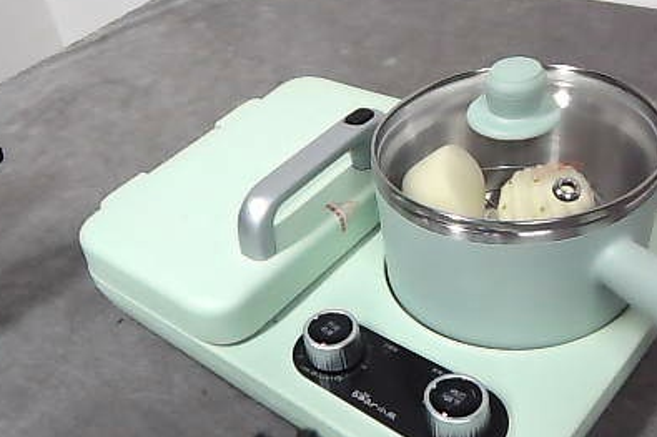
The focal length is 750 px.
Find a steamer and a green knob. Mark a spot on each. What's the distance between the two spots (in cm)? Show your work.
Steamer: pixel (518, 271), depth: about 38.3 cm
Green knob: pixel (518, 90), depth: about 38.9 cm
Difference across the image: about 9.4 cm
Depth difference = 38.9 - 38.3 = 0.6 cm
Straight-line distance = sqrt(difference across the image^2 + depth difference^2) = sqrt(9.4^2 + 0.6^2) = 9.4 cm
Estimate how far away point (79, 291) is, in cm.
62.0
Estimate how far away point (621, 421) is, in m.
0.440
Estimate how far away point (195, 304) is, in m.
0.456
